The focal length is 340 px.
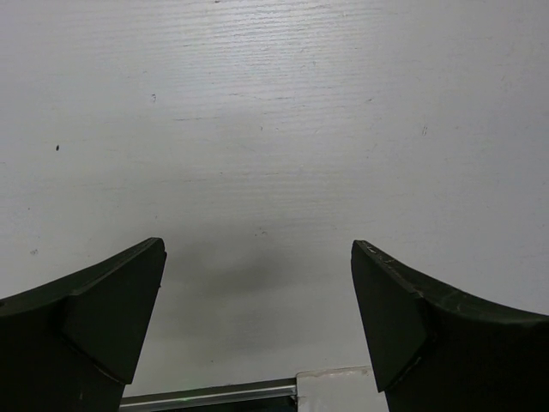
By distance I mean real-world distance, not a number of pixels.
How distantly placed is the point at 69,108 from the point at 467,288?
13.31 inches

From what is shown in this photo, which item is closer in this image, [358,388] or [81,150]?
[81,150]

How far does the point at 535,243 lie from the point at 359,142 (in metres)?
0.18

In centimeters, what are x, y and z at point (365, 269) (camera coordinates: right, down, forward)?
(3.7, 2.3, 12.7)

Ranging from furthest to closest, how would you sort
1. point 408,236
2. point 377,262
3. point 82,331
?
1. point 408,236
2. point 377,262
3. point 82,331

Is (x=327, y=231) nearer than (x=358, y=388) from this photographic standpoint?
Yes

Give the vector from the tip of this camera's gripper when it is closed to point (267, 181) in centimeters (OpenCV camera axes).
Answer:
(0.5, -3.7, 9.8)

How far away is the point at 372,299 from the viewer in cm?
11.8

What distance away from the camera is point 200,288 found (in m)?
0.26

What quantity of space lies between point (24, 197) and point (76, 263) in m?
0.06

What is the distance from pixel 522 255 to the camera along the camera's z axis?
28.2 centimetres

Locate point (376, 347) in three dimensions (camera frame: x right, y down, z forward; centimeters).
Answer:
(3.7, 4.7, 11.5)

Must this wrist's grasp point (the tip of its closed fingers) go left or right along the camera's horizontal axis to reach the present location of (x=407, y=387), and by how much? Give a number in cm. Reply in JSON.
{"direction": "right", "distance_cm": 4.2}

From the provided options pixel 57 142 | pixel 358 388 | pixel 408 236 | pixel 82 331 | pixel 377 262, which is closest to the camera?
pixel 82 331

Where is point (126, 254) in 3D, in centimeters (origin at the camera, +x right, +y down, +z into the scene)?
(-5.2, 1.6, 12.2)

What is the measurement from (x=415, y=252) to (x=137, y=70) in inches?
9.76

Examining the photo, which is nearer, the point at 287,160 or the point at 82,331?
the point at 82,331

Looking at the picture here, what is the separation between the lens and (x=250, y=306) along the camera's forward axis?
270 millimetres

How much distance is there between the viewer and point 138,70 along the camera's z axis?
22.2 centimetres

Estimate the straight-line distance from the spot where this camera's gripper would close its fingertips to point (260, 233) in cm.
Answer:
10.7

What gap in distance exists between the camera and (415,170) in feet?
0.84

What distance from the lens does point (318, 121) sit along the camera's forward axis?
0.791ft

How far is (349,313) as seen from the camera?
0.28 meters

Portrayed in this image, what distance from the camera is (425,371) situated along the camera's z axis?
3.06 inches

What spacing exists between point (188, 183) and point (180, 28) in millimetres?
102

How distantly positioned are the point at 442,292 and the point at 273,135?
17.6 cm

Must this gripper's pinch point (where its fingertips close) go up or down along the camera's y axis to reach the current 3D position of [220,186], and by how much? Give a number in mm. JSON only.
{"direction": "up", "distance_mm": 33}
